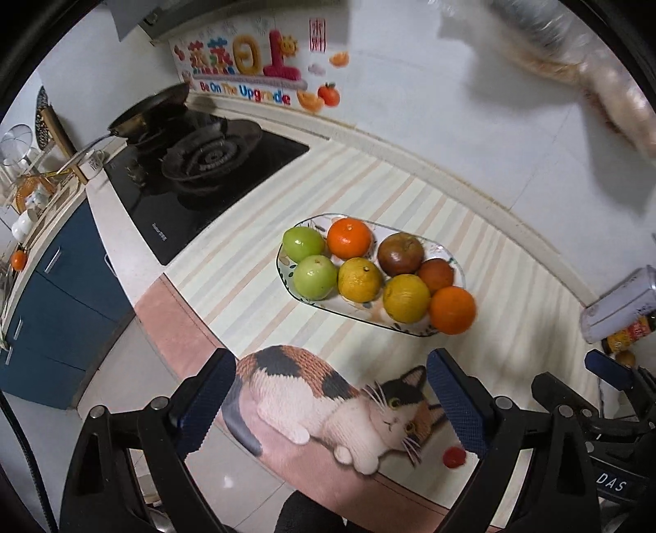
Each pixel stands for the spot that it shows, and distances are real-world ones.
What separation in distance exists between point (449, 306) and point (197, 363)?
345mm

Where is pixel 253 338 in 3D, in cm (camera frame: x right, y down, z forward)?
(-10.6, 8.3, 32.9)

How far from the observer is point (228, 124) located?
51.8 centimetres

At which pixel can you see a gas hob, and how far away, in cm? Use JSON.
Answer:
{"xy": [197, 172], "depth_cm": 45.2}

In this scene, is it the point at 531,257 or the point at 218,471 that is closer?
the point at 531,257

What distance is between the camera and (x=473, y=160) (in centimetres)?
36.9

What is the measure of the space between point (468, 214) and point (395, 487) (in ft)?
1.590

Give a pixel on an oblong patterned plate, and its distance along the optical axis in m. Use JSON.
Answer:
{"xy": [414, 331], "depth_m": 0.307}

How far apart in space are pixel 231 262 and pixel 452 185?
434 mm

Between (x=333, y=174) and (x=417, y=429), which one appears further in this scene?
(x=333, y=174)

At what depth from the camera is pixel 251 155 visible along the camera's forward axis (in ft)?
1.671

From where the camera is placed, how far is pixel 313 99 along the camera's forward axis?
18.97 inches

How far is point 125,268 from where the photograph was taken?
1.245ft

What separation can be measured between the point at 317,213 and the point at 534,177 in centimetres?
39.9

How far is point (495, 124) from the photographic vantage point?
11.25 inches

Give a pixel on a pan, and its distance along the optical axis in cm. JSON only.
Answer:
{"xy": [152, 109], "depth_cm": 44.9}

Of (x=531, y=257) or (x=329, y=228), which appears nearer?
(x=329, y=228)

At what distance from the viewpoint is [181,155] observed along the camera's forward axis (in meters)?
0.477

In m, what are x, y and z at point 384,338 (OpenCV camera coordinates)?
(0.074, 0.082, 0.329)

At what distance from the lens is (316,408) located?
287 millimetres
